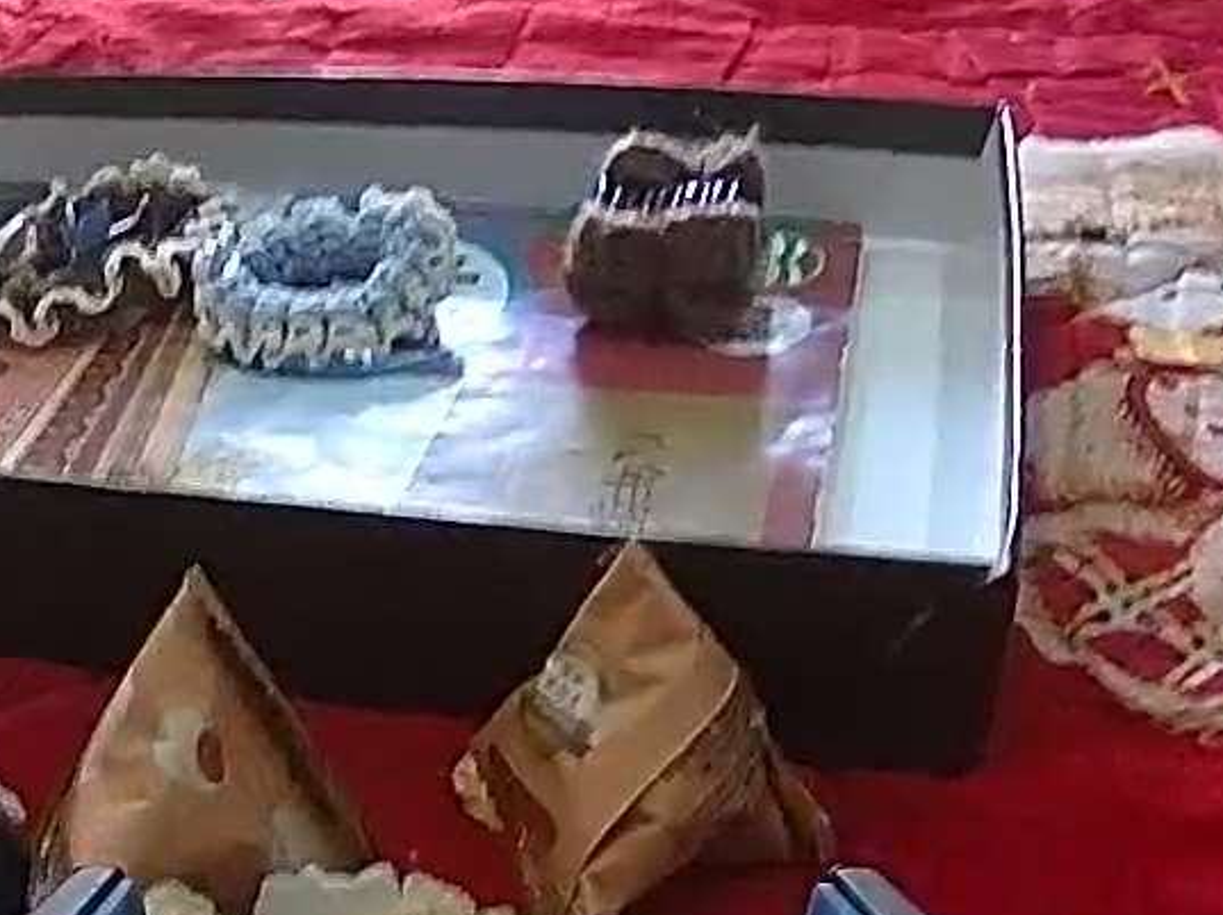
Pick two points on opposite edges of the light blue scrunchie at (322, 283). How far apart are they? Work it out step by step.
True size ≈ 6.1 cm
Opposite edges: (197, 279), (452, 279)
Size in the image = 452 - 197 = 255 px
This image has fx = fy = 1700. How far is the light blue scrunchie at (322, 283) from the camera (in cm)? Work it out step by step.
Depth = focal length × true size / size in the image = 1700 × 6.1 / 255 = 40.7 cm
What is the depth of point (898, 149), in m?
0.43
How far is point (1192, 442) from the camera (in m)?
0.35
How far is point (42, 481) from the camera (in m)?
0.29
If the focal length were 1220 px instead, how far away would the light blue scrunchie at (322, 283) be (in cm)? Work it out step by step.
Depth = focal length × true size / size in the image = 1220 × 6.1 / 255 = 29.2 cm
